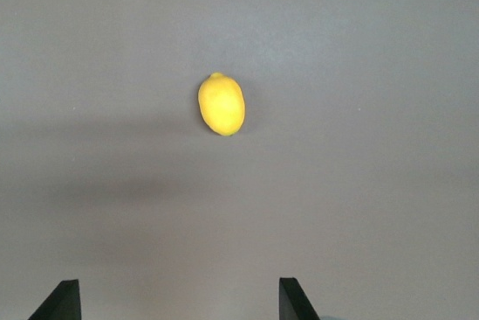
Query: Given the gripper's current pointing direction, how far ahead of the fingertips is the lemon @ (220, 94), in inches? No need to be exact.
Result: ~13 in
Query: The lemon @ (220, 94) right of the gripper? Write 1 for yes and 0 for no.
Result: 1
